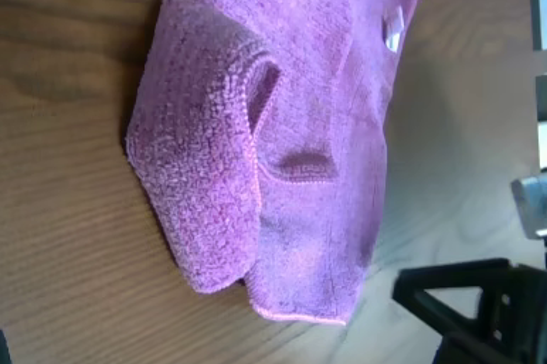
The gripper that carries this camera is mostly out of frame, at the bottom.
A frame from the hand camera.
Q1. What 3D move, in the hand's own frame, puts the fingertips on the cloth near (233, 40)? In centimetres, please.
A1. Right 0.8 cm; up 4.4 cm; forward 13.1 cm.

